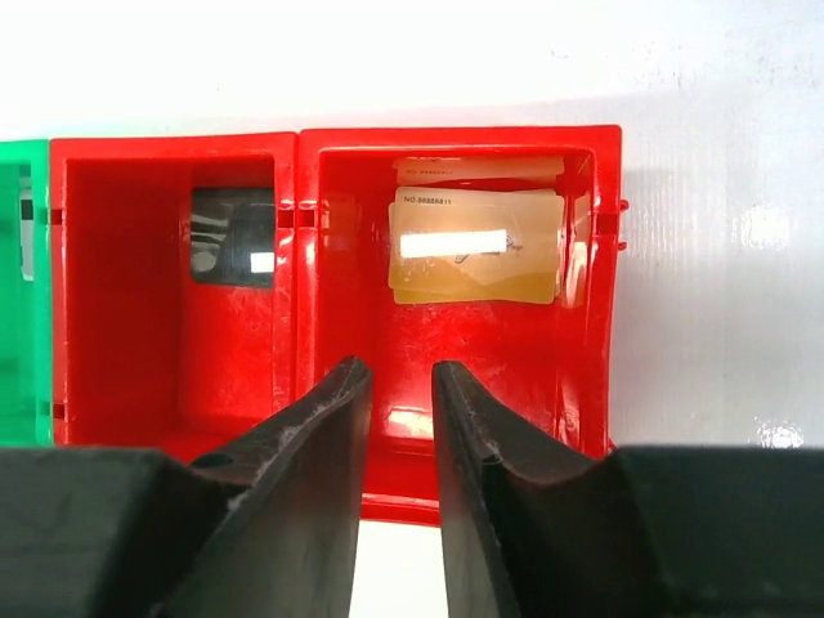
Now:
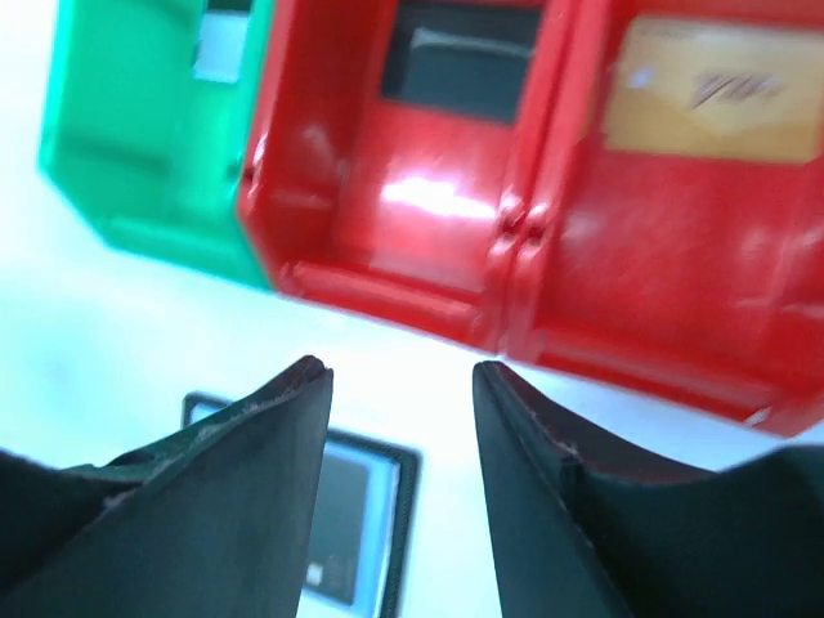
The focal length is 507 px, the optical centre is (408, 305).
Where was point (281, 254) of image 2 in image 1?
hidden
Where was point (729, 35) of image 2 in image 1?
[472, 199]
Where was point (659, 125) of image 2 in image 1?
[434, 279]
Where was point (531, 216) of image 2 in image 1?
hidden
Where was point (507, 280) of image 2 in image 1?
hidden
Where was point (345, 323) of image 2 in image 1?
hidden
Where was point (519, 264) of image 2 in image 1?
hidden
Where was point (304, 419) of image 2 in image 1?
on the gripper
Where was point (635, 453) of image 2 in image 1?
on the gripper
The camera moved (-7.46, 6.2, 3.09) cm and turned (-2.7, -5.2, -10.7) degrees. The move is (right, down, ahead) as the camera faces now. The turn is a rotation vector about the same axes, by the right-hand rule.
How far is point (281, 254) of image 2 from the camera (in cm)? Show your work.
Same point in image 1: hidden, so can't triangulate
Depth ≈ 24.4 cm
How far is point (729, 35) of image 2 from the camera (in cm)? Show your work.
Same point in image 1: (472, 199)
Lens distortion: small
With the camera's turn undone = (472, 199) rotated by (2.7, 5.2, 10.7) degrees = (542, 190)
Disparity in x = 542 − 729 = -187 px
Pixels from centre = 542 − 408 = 134 px
Depth = (focal length × move right − pixels from centre × move ahead) ÷ disparity = (507 × (-7.46) − 134 × 3.09) ÷ (-187) = (-3782.22 − 414.06) ÷ (-187) = -4196.28 ÷ (-187) = 22.4 cm
